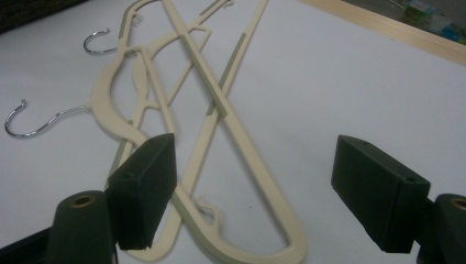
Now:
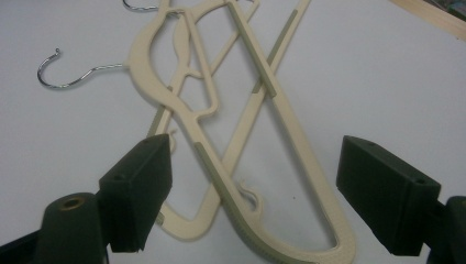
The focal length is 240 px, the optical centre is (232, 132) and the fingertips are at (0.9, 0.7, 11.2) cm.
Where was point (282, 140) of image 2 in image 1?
[237, 154]
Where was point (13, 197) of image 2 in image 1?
out of view
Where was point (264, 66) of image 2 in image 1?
[215, 90]
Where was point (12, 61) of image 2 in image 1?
out of view
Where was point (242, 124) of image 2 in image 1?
[198, 146]
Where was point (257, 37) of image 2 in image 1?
[209, 64]
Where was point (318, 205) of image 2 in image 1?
[271, 210]
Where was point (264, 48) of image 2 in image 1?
[216, 73]
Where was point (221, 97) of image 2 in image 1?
[178, 123]
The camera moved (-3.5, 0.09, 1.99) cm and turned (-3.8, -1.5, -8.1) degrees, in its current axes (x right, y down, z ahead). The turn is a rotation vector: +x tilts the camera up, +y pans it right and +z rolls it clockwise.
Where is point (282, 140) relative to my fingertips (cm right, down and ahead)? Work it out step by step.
Match in image 1: (237, 154)
Lens distortion: small
Without the rotation = (237, 154) rotated by (3.8, 1.5, 8.1) degrees = (241, 139)
Disparity in x = 241 − 282 = -41 px
Pixels from centre = 241 − 232 = 9 px
Depth = (focal length × move right − pixels from centre × move ahead) ÷ disparity = (240 × (-3.5) − 9 × 1.99) ÷ (-41) = (-840 − 17.91) ÷ (-41) = -857.91 ÷ (-41) = 20.9 cm
Right of the camera = (x − centre x) × depth ÷ focal length = (282 − 232) × 20.9 ÷ 240 = 4.4 cm
Down from the camera = (y − centre y) × depth ÷ focal length = (140 − 132) × 20.9 ÷ 240 = 0.7 cm
Offset = (right, down, depth) − fingertips = (4.4, 0.7, 20.9) − (0.9, 0.7, 11.2) = (3.5, 0.0, 9.7) cm
Between the fingers? no
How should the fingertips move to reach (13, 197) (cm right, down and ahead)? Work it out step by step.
Match in image 1: out of view, so can't triangulate
Depth ≈ 16.6 cm
Right of the camera ≈ -15.3 cm
Down from the camera ≈ 4.6 cm
Offset = (right, down, depth) − fingertips = (-15.3, 4.6, 16.6) − (0.9, 0.7, 11.2) = (-16.2, 3.9, 5.4) cm
Between the fingers? no
